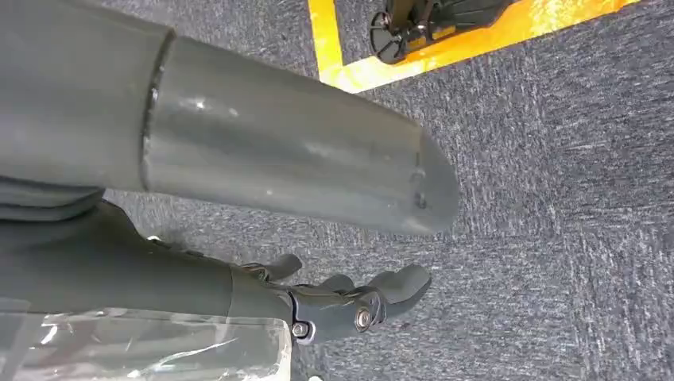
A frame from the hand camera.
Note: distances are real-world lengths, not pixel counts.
So how far is the spot at pixel (634, 278) from the spot at pixel (419, 97)?
The distance from the spot at pixel (634, 278) to the spot at pixel (419, 97) is 41.7 cm.
camera to the spot at pixel (152, 218) distance pls
Along the camera's viewing axis, the spot at pixel (152, 218) is 108.6 cm out.
The spot at pixel (419, 97) or the spot at pixel (508, 21): which one is farther away from the camera?
Comparing the spot at pixel (508, 21) and the spot at pixel (419, 97), the more distant object is the spot at pixel (419, 97).
quick check: the spot at pixel (210, 226) or the spot at pixel (627, 234) closer to cam?
Of the spot at pixel (210, 226) and the spot at pixel (627, 234), nearest the camera position is the spot at pixel (627, 234).
The spot at pixel (462, 361): more than 100 cm from the lens or not?
no
Can you estimate how far the spot at pixel (508, 21) is from the spot at pixel (210, 226)?
The Euclidean distance from the spot at pixel (210, 226) to the spot at pixel (508, 21) measures 82.3 cm.
